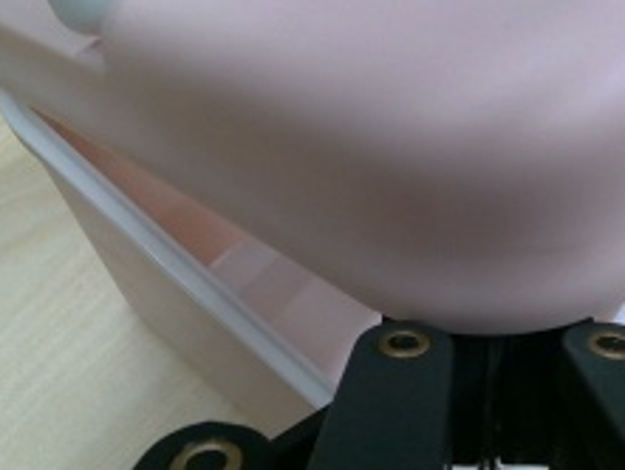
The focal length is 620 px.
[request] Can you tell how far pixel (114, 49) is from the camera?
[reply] 3.4 inches
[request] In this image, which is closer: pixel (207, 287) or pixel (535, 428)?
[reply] Pixel (535, 428)
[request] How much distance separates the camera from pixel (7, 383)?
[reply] 9.9 inches
